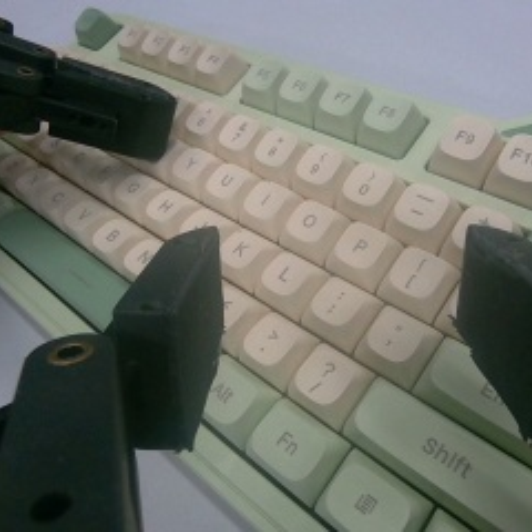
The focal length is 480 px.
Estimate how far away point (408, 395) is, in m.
0.12
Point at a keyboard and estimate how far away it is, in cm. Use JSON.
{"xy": [342, 174], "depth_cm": 15.6}
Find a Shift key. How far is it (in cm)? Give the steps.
Position in the image: (475, 482)
Endpoints: (437, 500), (477, 437)
Apparent size = √((477 - 437)² + (500 - 437)²) = 75 px
Actual size ≈ 1.7 cm
Distance = focal length · actual size / apparent size = 480 · 1.7 / 75 = 10.9 cm
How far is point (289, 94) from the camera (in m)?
0.18
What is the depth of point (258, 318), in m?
0.14
